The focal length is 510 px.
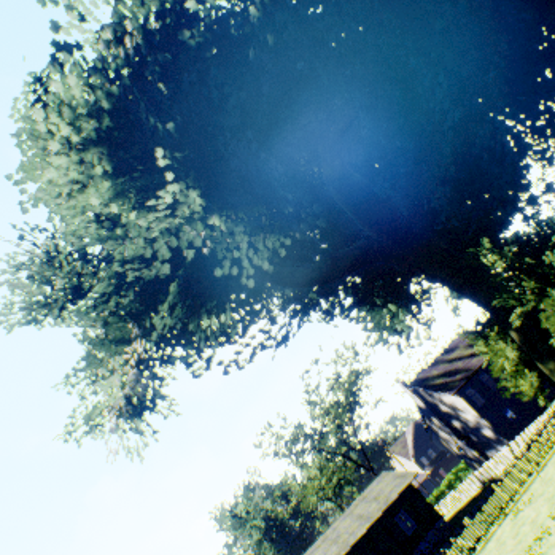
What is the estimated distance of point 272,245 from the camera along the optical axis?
64.9 ft

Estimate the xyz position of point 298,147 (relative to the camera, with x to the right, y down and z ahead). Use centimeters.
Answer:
(100, -651, 2442)

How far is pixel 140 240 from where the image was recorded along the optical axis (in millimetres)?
21330

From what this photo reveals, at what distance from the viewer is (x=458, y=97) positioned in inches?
993

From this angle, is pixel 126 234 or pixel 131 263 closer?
pixel 126 234

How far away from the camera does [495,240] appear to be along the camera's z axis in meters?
35.2

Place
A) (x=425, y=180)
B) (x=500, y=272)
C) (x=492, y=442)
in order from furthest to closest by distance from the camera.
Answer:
(x=492, y=442)
(x=425, y=180)
(x=500, y=272)

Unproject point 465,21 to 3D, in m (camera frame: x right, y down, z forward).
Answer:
(7.74, -10.64, 19.78)

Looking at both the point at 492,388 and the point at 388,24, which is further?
the point at 492,388

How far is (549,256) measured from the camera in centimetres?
1448

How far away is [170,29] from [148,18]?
5.04ft

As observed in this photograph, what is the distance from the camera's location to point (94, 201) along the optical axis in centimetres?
1957

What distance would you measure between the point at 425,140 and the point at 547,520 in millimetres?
15297

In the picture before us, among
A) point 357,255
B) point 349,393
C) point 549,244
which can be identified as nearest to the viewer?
point 549,244

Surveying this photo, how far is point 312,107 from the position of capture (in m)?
19.8

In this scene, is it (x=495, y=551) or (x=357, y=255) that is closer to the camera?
(x=495, y=551)

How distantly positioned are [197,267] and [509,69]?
53.0ft

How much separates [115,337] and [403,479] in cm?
2702

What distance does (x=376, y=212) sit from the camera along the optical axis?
24118 mm

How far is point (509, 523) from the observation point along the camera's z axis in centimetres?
2541

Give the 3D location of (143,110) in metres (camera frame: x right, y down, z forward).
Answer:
(-4.64, -5.86, 17.26)

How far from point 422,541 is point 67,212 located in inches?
1423

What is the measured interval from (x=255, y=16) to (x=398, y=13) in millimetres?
6237
